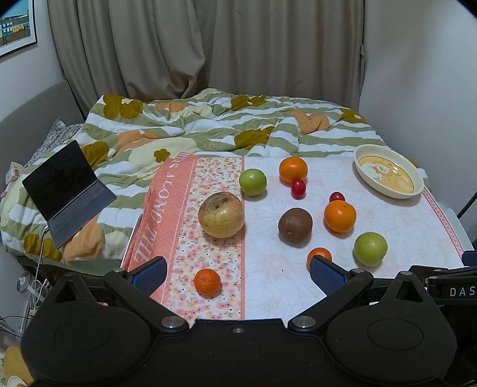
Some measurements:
So how far away from us is the open laptop in this picture (millimetres)?
709
The kiwi width (millimetres)?
54
Quick check: how far is the kiwi at [294, 226] from the big yellow apple at [221, 214] (millimetres)?
110
Quick one: the empty cream plate or the big yellow apple, which is farther out from the camera?
empty cream plate
From the camera's point of view, is the flowered quilt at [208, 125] or the kiwi farther away?
flowered quilt
